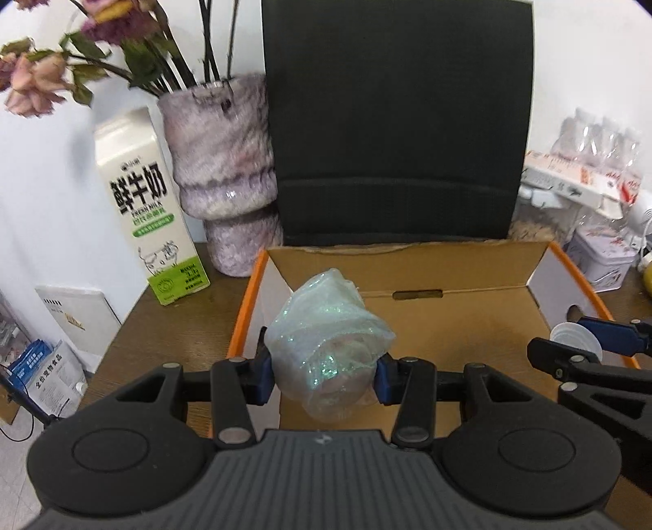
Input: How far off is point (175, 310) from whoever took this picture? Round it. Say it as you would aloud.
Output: Thirty-five centimetres.
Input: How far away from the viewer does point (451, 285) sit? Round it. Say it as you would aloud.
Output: Thirty-three centimetres.
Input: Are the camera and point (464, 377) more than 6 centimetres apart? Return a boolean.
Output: True
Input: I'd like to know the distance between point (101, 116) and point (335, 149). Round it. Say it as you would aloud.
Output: Forty-two centimetres.
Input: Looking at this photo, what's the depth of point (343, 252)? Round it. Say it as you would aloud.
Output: Thirty centimetres.
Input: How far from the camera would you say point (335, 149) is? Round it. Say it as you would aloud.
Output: Twenty-eight centimetres.
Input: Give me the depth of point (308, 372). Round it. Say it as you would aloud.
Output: Ten centimetres.
